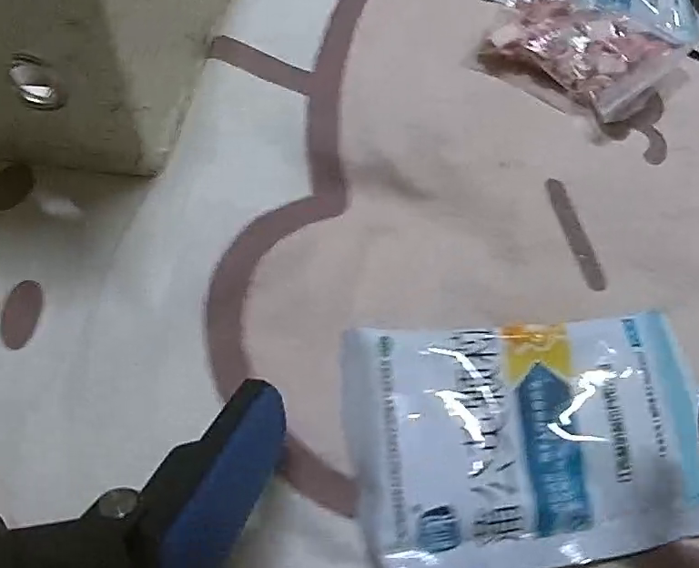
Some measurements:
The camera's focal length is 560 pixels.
Compute the depth of pixel (473, 547) in camera coordinates. Round it.
about 5 inches

Estimate depth: pixel (266, 17). Round it.
about 8 inches

How far away does pixel (678, 119) sit from the point where this was shot? Round it.
about 7 inches

How far into the scene is pixel (175, 174), counting from the camera? Round it.
about 7 inches

Tell me: pixel (253, 38) or pixel (672, 485), which is nearer the camera?
pixel (672, 485)

How far is pixel (491, 339) from me, looking through this camera? Round it.
about 6 inches

